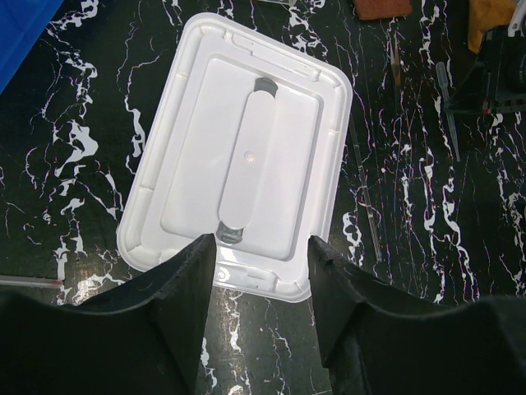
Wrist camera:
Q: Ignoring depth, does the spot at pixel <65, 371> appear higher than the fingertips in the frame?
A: no
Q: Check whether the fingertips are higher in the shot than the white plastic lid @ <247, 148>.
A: no
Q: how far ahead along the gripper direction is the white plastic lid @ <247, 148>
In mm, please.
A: 202 mm
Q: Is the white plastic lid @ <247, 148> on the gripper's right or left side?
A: left
